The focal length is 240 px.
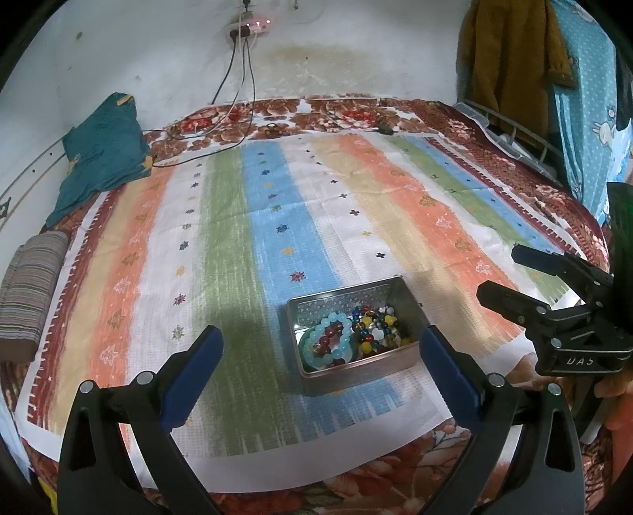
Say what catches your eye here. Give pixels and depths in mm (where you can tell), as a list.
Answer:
- open metal tin (410, 298): 275 mm
- striped cloth (277, 222): 454 mm
- teal garment (107, 151)
- striped roll (30, 285)
- floral blanket (340, 115): 885 mm
- wire rack (516, 128)

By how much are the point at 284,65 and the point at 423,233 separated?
953 mm

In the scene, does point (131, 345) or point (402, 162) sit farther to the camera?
point (402, 162)

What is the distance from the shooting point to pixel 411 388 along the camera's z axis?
240mm

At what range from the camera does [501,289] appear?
0.398ft

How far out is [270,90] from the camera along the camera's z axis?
34.53 inches

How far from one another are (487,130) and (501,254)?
1.000 meters

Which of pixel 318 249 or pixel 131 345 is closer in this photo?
pixel 131 345

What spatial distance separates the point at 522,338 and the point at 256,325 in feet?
1.342

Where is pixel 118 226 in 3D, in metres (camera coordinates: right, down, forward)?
(-0.495, -0.087, 0.438)

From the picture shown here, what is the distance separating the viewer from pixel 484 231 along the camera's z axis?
1.517 ft

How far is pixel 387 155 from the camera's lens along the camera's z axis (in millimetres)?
690

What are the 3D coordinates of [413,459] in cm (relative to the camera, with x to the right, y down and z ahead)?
(9.4, 20.1, 17.3)

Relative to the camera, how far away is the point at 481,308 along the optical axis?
1.062 ft

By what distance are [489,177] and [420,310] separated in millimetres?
749

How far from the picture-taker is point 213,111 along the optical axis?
33.26 inches

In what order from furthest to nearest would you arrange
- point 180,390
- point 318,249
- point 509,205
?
point 509,205
point 318,249
point 180,390

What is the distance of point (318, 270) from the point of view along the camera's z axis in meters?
0.379
